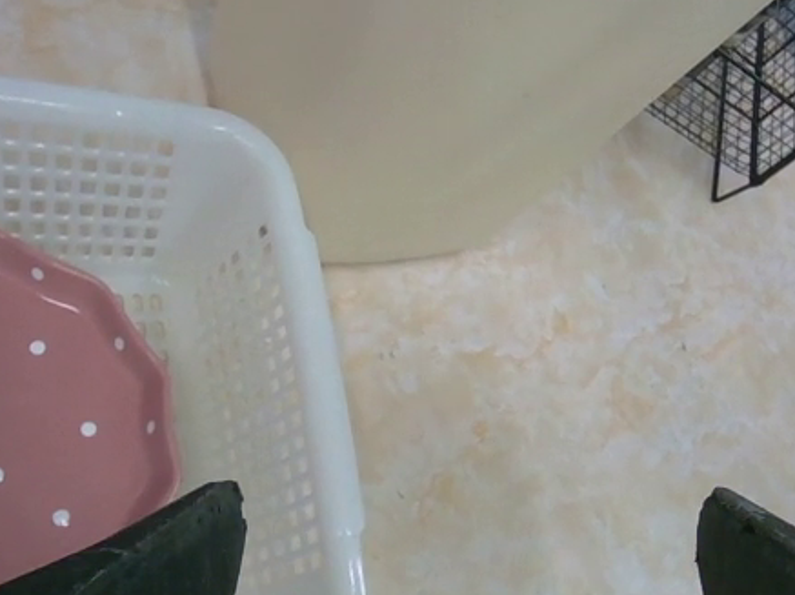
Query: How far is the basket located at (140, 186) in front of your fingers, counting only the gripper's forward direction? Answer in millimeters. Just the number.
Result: 238
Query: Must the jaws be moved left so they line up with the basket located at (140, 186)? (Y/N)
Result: Y
